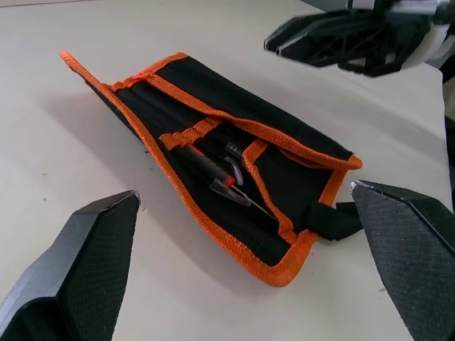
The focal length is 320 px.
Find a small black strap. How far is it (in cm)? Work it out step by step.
Pixel: (337, 224)
Edges: (334, 209), (335, 240)
Apparent span = √((335 − 334)² + (240 − 209)²) = 31 px
Physical span ≈ 1.8 cm
Distance from the camera = focal length × physical span / apparent span = 320 × 1.8 / 31 = 18.6 cm
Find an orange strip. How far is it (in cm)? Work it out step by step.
Pixel: (273, 136)
Edges: (151, 84), (357, 168)
Apparent span = √((357 − 151)² + (168 − 84)²) = 222 px
Physical span ≈ 15.9 cm
Distance from the camera = focal length × physical span / apparent span = 320 × 15.9 / 222 = 22.9 cm
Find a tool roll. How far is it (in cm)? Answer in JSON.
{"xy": [256, 174], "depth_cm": 19.0}
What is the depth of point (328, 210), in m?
0.19
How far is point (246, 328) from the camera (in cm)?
13.2
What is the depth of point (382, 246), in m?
0.09
